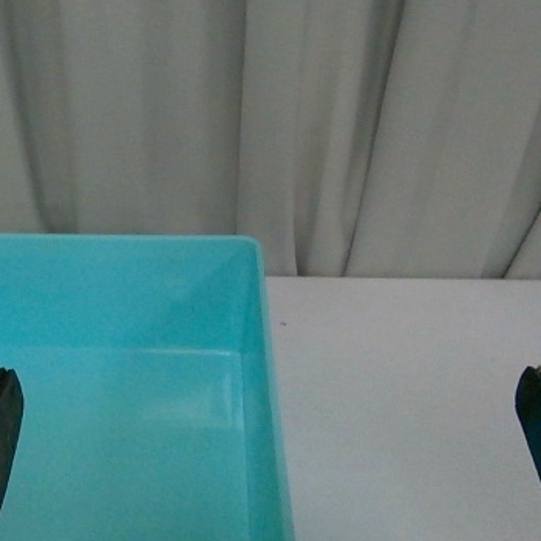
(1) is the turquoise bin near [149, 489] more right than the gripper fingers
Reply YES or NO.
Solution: NO
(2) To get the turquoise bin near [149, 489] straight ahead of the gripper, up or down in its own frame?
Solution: down
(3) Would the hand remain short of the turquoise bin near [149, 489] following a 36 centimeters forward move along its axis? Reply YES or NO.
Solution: NO
